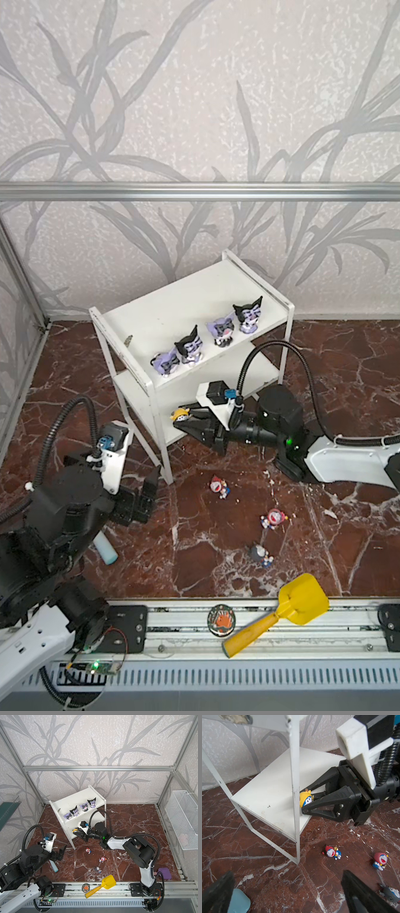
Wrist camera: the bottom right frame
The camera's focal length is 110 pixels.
Prompt: Which ways, and how much each, should the gripper shift so its fingertips land on the yellow-headed toy at (305,799)? (Unit: millimetres) Roughly is fine.
Response: right: 33mm, up: 21mm, forward: 122mm

